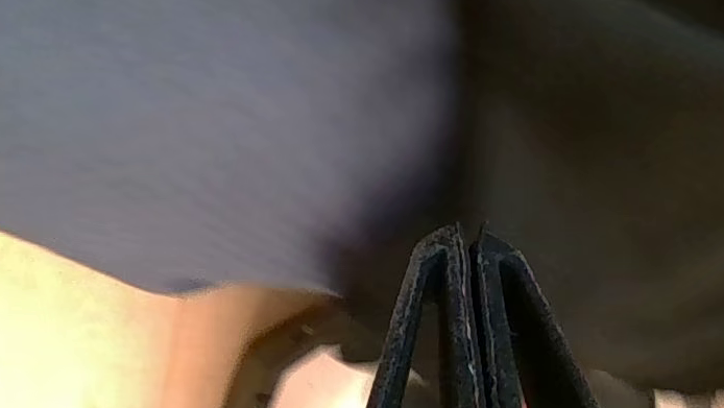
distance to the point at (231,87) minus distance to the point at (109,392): -21 in.
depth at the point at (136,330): 27 in.
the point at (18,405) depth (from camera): 27 in.
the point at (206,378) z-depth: 28 in.
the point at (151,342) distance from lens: 28 in.
